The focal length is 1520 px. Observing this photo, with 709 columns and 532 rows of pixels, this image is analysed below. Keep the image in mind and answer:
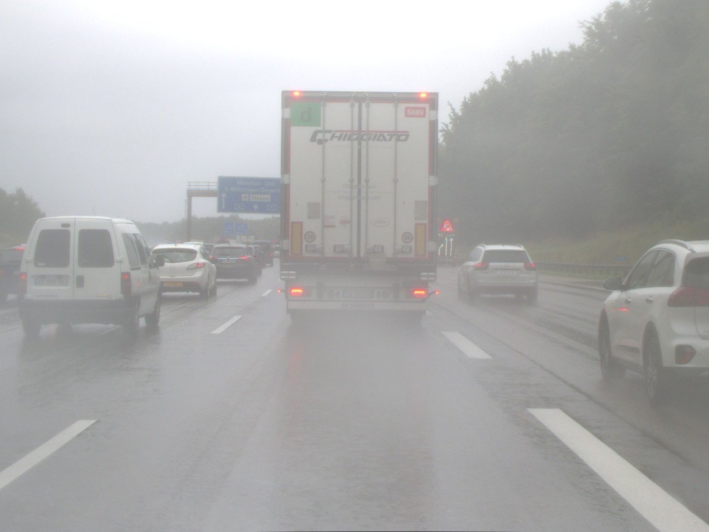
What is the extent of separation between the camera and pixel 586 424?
12567 mm

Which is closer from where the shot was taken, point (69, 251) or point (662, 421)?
point (662, 421)

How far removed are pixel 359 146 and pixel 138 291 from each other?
448cm

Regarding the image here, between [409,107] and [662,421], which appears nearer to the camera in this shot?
[662,421]

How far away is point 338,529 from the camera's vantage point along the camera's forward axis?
80.8 feet

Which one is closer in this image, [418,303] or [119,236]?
[119,236]

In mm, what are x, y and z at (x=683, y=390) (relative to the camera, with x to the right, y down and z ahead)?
(2738, 1027, 12601)

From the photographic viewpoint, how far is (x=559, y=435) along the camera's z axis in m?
12.2

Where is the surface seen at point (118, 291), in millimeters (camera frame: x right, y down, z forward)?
(-3568, 387, 23087)

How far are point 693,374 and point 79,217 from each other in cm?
1285

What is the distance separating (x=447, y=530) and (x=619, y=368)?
12.6 m

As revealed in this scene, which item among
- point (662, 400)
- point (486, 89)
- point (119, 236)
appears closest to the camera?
point (662, 400)

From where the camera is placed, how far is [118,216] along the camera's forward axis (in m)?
23.1

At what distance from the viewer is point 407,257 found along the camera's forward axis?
81.4ft

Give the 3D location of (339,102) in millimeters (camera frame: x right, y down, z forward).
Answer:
(-242, -2672, 24918)

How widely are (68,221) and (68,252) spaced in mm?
476

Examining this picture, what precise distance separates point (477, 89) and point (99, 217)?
6430 millimetres

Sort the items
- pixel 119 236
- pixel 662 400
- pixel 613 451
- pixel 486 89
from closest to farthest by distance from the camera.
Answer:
1. pixel 613 451
2. pixel 662 400
3. pixel 119 236
4. pixel 486 89

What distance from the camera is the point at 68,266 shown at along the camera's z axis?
75.8ft

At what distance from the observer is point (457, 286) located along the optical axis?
2491 centimetres

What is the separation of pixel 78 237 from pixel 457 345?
6354 mm

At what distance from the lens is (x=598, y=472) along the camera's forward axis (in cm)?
1037

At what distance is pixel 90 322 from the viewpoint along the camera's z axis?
23.6 m
